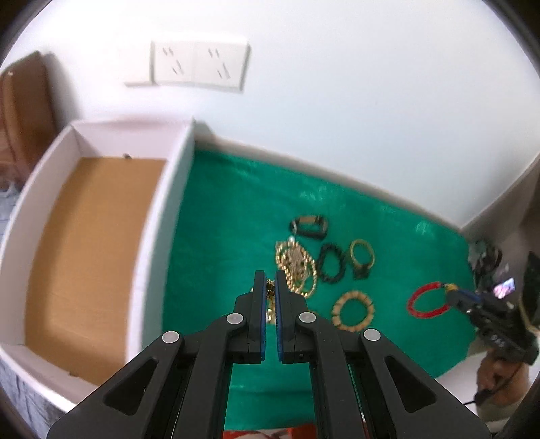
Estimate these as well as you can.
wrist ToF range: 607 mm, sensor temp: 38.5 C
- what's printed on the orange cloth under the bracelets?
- cloth is green, no print visible
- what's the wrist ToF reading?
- The wrist ToF reads 607 mm.
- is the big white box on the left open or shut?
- It's open at the side facing the camera.
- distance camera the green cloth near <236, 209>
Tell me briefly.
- About 376 mm.
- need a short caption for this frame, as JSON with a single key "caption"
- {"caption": "Bracelets and other jewellery spread on a green surface beside a white box"}
